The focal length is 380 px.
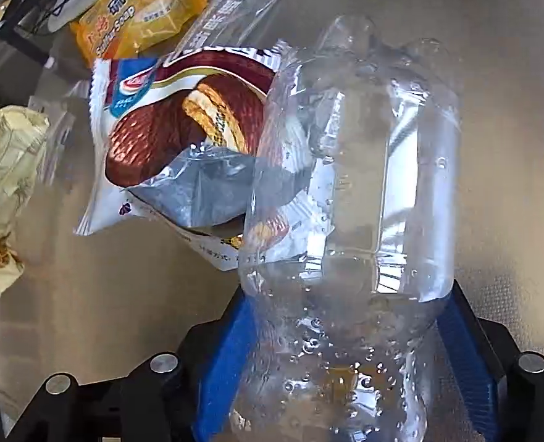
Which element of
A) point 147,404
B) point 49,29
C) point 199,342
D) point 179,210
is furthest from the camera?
point 49,29

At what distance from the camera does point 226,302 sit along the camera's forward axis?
0.160 m

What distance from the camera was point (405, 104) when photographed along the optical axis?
8.6 centimetres

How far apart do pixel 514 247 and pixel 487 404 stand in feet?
0.229

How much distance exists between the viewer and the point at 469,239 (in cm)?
12.0

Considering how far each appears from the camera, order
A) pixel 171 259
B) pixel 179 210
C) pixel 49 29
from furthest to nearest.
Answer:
pixel 49 29 > pixel 171 259 > pixel 179 210

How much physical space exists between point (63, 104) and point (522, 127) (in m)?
0.290

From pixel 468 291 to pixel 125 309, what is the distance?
0.164m

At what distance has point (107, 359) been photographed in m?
0.189

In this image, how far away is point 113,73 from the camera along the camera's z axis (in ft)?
0.406

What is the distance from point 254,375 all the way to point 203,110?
0.259ft

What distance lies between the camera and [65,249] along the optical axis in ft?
0.740

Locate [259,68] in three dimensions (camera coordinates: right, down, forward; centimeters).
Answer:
(-0.5, -4.7, 11.2)

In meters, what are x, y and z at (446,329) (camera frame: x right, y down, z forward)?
(0.047, 0.031, 0.094)

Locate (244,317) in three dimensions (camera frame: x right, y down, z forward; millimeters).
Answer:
(-8, 26, 101)

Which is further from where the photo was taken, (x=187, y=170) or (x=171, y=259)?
(x=171, y=259)

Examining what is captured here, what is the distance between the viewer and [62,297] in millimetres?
219

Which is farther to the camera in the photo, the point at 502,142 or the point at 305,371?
the point at 502,142

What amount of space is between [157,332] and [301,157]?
0.415 ft

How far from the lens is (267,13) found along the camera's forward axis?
18.8 cm

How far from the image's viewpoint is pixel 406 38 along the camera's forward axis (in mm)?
148
